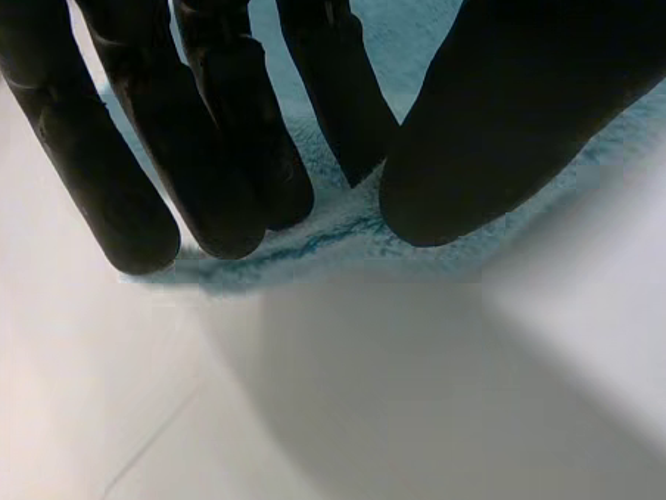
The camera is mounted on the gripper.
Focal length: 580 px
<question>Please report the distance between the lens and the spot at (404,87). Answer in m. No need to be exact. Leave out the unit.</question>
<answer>0.26</answer>
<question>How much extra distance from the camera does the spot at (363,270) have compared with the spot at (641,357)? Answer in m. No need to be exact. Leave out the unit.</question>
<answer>0.06</answer>
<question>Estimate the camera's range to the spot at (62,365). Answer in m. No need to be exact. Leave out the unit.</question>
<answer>0.32</answer>
